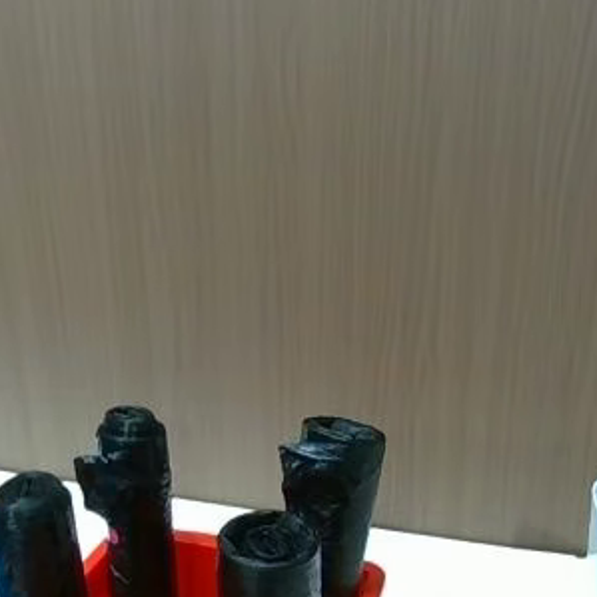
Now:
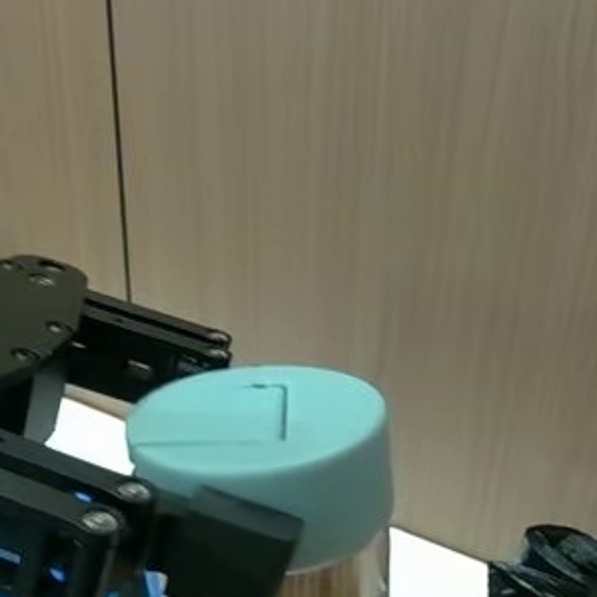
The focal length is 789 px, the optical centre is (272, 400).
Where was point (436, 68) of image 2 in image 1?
[188, 111]
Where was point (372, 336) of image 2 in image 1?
[168, 338]
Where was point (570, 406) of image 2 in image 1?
[333, 365]
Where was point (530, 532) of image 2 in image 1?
[306, 421]
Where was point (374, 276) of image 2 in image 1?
[163, 286]
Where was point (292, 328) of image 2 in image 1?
[99, 344]
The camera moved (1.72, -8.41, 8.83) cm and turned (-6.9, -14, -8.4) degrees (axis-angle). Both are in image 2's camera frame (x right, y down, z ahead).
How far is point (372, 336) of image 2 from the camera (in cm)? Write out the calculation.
Match in image 1: (168, 338)
Lens distortion: small
Without the rotation = (168, 338) rotated by (6.9, 14, 8.4) degrees = (379, 240)
Disparity in y = 240 - 336 = -96 px
Pixels from centre = 240 - 400 = -160 px
Depth = (focal length * move down - pixels from centre * move ahead) / disparity = (789 * (-8.41) - (-160) * 8.83) / (-96) = (-6635.49 - (-1412.8)) / (-96) = -5222.69 / (-96) = 54.4 cm
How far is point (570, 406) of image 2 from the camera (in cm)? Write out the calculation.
Match in image 1: (333, 365)
Lens distortion: small
Without the rotation = (333, 365) rotated by (6.9, 14, 8.4) degrees = (549, 289)
Disparity in y = 289 - 406 = -117 px
Pixels from centre = 289 - 400 = -111 px
Depth = (focal length * move down - pixels from centre * move ahead) / disparity = (789 * (-8.41) - (-111) * 8.83) / (-117) = (-6635.49 - (-980.13)) / (-117) = -5655.36 / (-117) = 48.3 cm
